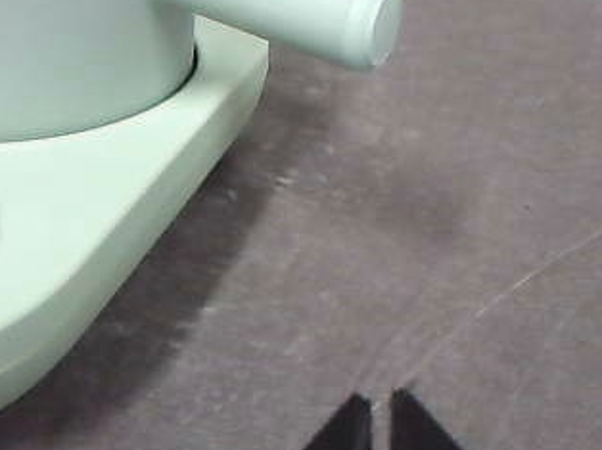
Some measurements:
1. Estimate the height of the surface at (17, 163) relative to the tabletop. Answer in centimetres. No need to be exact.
6
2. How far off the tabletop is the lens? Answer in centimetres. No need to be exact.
21
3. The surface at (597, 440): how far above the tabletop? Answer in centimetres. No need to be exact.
0
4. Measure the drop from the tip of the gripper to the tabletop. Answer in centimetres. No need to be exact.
12
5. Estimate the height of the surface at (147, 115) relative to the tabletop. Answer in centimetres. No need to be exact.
6
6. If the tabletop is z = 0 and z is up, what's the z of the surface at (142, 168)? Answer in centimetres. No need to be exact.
5
